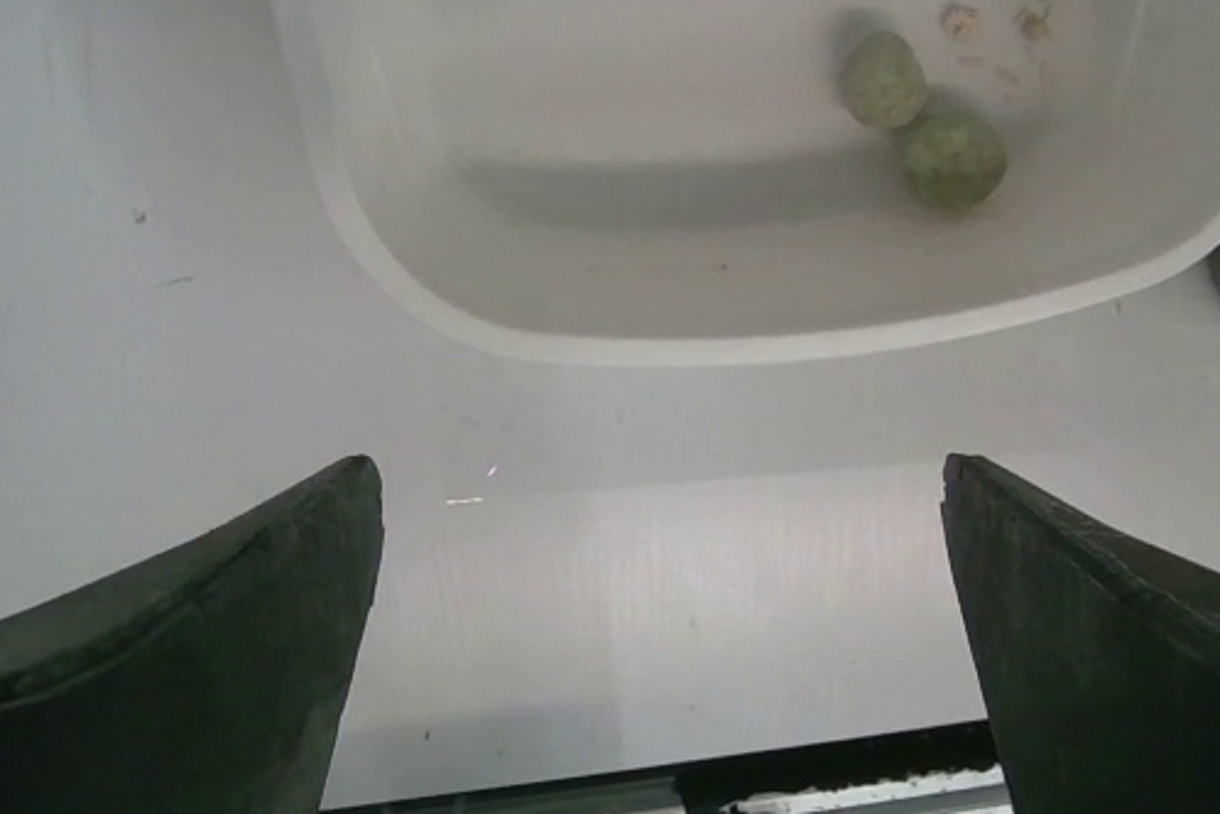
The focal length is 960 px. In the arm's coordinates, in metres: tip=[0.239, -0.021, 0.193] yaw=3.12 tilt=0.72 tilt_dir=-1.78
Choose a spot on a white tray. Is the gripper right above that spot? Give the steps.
White tray: pixel (559, 33)
Going straight down, the gripper lands at: (600, 367)
Error right in the picture ≈ -0.005 m
Error up in the picture ≈ 0.095 m
Picture right, in the arm's axes = (cos(yaw), sin(yaw)) = (cos(3.12), sin(3.12)) = (-1.000, 0.022)
Picture up, in the arm's axes = (-sin(yaw), cos(yaw)) = (-0.022, -1.000)
Move = error right × picture right + error up × picture up = -0.005 × (-1.000, 0.022) + 0.095 × (-0.022, -1.000) = (0.003, -0.095) m
New position = tip + move = (0.239, -0.021) + (0.003, -0.095) = (0.242, -0.116) m
Length of the move = √(0.003² + (-0.095)²) = 0.095 m
Lined up (within 0.02 m)? 0.095 ≥ 0.02, so no
